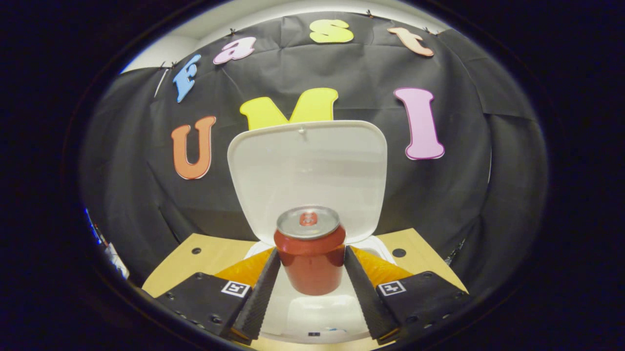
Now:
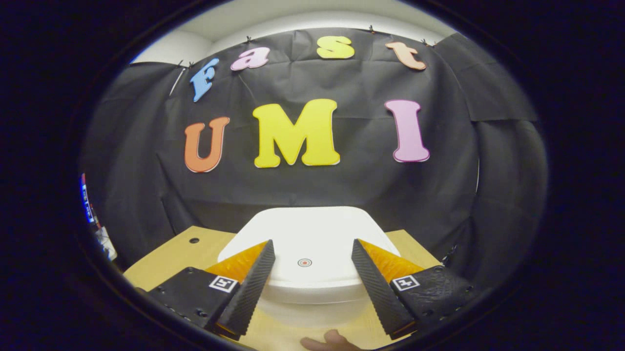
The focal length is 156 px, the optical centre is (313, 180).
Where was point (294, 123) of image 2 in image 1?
[288, 117]
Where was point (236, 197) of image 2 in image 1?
[233, 204]
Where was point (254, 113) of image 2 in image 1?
[241, 109]
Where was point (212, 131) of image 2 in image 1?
[198, 133]
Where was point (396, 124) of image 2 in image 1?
[407, 115]
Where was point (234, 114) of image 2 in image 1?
[220, 113]
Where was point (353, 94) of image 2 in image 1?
[356, 81]
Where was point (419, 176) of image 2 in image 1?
[431, 173]
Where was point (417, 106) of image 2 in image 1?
[429, 95]
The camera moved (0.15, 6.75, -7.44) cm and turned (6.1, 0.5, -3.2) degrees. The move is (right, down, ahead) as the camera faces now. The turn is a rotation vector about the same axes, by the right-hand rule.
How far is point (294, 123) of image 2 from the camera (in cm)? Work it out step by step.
Match in image 1: (288, 117)
Lens distortion: too large to triangulate
Estimated depth ≈ 59.2 cm
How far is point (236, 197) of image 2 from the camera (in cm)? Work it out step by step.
Match in image 1: (233, 204)
Lens distortion: too large to triangulate
Estimated depth ≈ 64.1 cm
